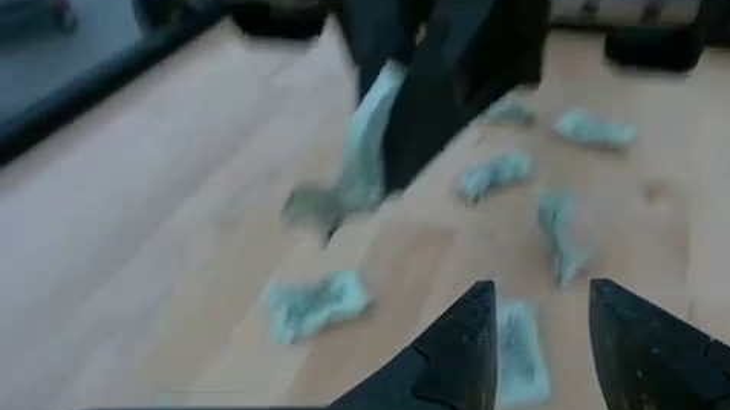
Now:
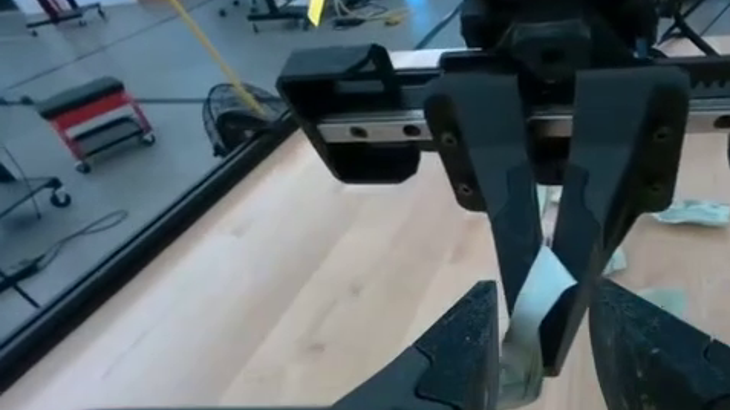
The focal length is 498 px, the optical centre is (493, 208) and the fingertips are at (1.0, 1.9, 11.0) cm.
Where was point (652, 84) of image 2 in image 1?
out of view
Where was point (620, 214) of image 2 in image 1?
[489, 81]
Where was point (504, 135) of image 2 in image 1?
out of view
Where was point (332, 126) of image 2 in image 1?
out of view
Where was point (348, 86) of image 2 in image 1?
out of view
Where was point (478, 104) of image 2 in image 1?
out of view
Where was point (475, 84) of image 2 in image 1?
out of view
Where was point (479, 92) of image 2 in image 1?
out of view
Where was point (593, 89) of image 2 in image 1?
out of view
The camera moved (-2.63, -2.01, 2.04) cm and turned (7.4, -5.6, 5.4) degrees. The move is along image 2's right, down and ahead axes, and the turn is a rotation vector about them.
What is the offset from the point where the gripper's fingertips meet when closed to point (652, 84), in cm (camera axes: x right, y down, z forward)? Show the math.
Same point in image 1: out of view, so can't triangulate
Depth ≈ 12.9 cm
Right of the camera = (x − centre x) × depth ÷ focal length = (652 − 493) × 12.9 ÷ 498 = 4.1 cm
Down from the camera = (y − centre y) × depth ÷ focal length = (84 − 208) × 12.9 ÷ 498 = -3.2 cm
From the fingertips = (right, down, depth) − fingertips = (4.1, -3.2, 12.9) − (1.0, 1.9, 11.0) = (3.1, -5.1, 1.9) cm
Between the fingers? no
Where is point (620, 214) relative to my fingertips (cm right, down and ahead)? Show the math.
Same point in image 1: (489, 81)
Lens distortion: small
Without the rotation = (489, 81) rotated by (-7.4, 5.6, -5.4) degrees = (529, 146)
Parallax in x = 529 − 620 = -91 px
Pixels from centre = 529 − 493 = 36 px
Depth = (focal length × move right − pixels from centre × move ahead) ÷ parallax = (498 × (-2.63) − 36 × 2.04) ÷ (-91) = (-1309.74 − 73.44) ÷ (-91) = -1383.18 ÷ (-91) = 15.2 cm
Right of the camera = (x − centre x) × depth ÷ focal length = (620 − 493) × 15.2 ÷ 498 = 3.9 cm
Down from the camera = (y − centre y) × depth ÷ focal length = (214 − 208) × 15.2 ÷ 498 = 0.2 cm
From the fingertips = (right, down, depth) − fingertips = (3.9, 0.2, 15.2) − (1.0, 1.9, 11.0) = (2.9, -1.7, 4.2) cm
Between the fingers? no
